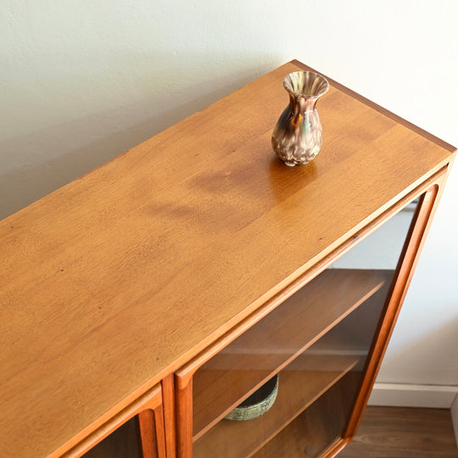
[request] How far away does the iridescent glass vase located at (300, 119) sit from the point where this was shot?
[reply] around 144.9 centimetres
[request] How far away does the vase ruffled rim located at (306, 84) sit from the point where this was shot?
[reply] around 150.4 centimetres
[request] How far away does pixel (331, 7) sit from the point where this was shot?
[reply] around 161.6 centimetres
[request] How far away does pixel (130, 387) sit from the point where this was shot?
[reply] around 125.9 centimetres
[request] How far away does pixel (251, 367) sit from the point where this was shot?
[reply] around 151.1 centimetres
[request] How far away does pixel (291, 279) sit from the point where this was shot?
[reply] around 137.8 centimetres
